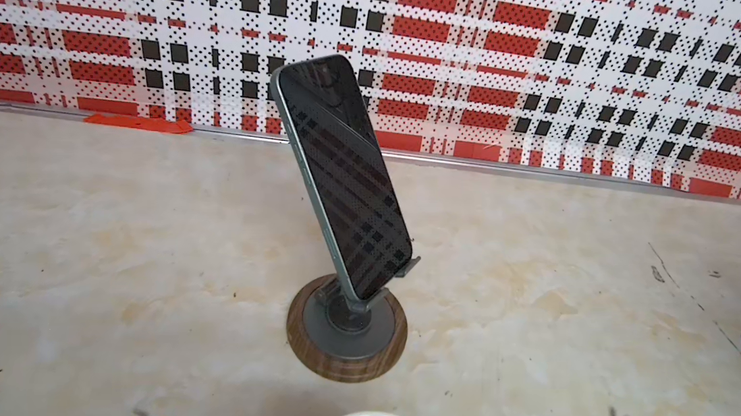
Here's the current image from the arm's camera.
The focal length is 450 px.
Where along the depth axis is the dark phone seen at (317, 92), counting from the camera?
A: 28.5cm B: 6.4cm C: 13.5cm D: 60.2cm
A

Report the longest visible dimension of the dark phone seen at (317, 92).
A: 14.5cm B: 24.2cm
A

